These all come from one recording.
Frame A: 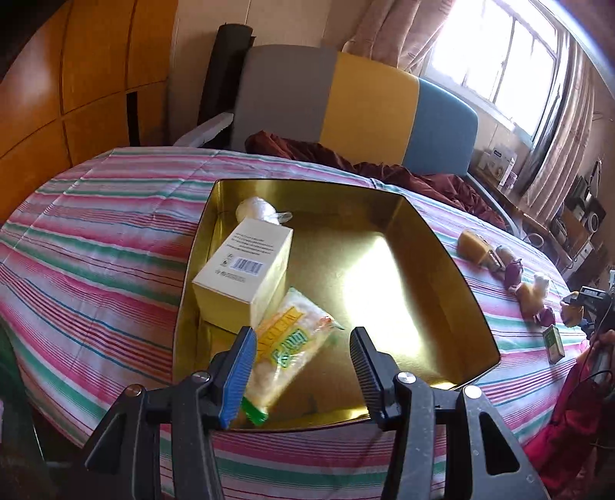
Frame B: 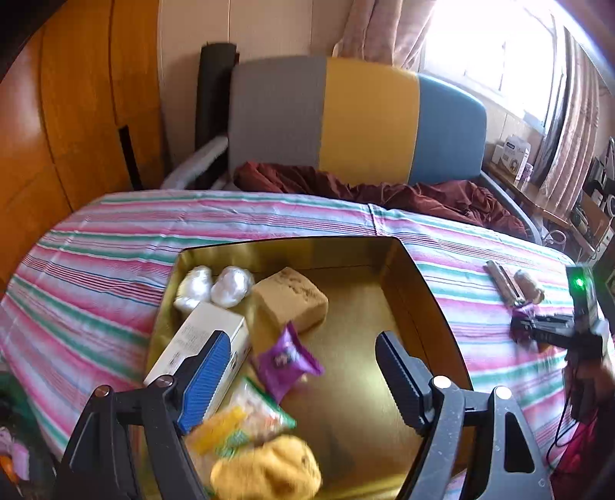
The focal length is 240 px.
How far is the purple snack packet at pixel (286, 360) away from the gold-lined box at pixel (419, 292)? 15.9 centimeters
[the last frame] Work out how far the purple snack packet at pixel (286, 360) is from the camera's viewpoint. 18.4 centimeters
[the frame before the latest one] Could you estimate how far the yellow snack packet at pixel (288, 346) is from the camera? 16.2 centimeters
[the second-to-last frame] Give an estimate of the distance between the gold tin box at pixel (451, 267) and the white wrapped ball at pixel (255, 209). 23.7 centimeters
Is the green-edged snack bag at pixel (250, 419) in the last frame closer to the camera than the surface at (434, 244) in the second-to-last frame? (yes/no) yes
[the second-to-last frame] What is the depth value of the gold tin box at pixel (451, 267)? 23.7 centimeters
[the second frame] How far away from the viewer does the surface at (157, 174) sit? 101.2 centimeters
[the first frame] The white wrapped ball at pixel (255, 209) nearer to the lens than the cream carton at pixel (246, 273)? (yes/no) no
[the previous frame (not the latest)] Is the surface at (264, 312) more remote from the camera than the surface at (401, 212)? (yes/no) no
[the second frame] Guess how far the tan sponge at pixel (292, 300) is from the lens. 23.2 centimeters
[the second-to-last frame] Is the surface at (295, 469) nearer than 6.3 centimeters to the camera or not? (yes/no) no
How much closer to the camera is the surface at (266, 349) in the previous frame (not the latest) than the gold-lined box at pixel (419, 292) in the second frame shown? 7.8 centimeters
